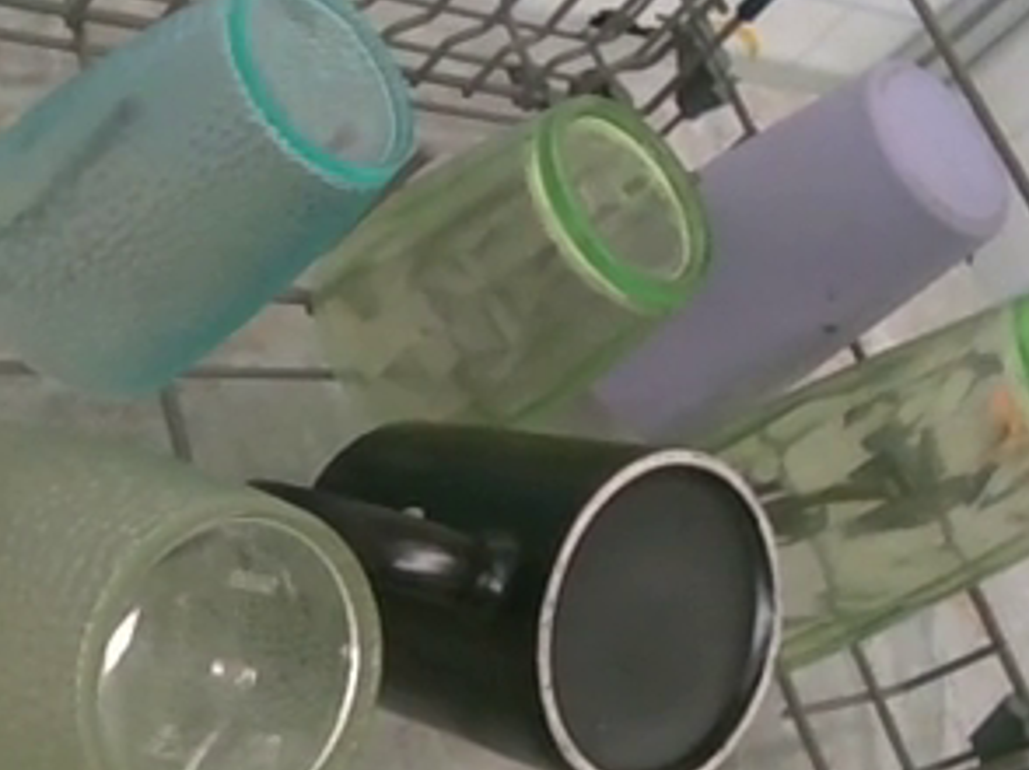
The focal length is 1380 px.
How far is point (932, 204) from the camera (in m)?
0.38
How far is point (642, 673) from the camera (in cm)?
30.6
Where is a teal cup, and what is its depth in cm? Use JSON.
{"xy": [173, 180], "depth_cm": 29.8}
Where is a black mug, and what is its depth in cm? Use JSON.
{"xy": [572, 596], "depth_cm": 29.2}
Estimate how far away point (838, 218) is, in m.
0.39
